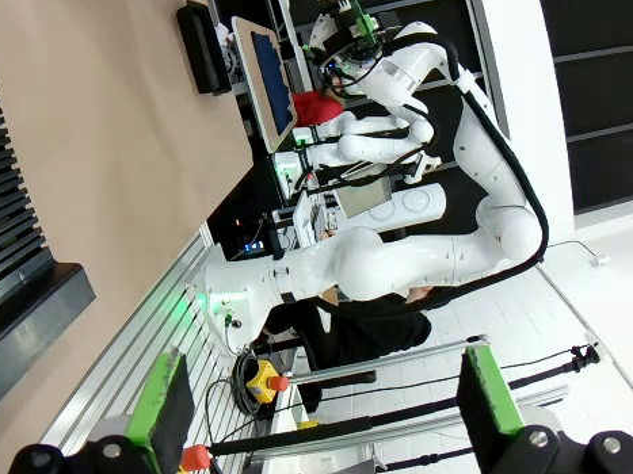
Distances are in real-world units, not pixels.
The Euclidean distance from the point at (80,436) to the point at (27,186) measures 14 inches.
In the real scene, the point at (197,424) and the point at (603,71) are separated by 210 inches, point to point.
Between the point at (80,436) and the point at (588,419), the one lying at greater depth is the point at (588,419).
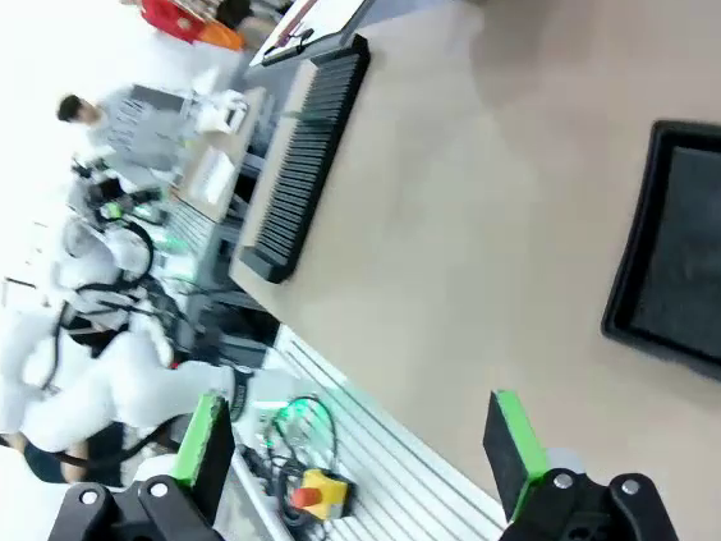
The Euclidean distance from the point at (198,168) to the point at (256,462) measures 66 inches.
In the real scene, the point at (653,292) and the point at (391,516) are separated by 22 inches, point to point.
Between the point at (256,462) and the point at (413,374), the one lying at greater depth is the point at (256,462).
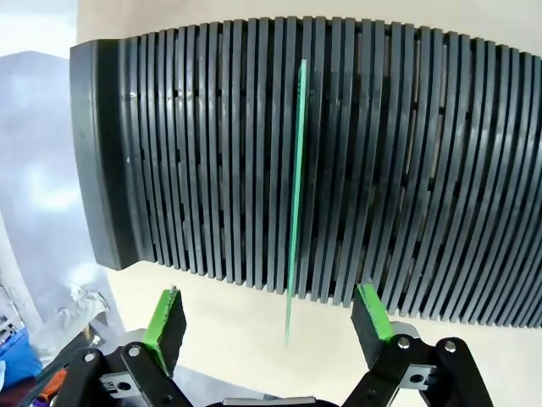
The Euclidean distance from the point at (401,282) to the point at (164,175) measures 7 inches.
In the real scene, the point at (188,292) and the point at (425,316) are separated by 8 inches, point to point.
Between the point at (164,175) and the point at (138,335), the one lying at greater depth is the point at (164,175).
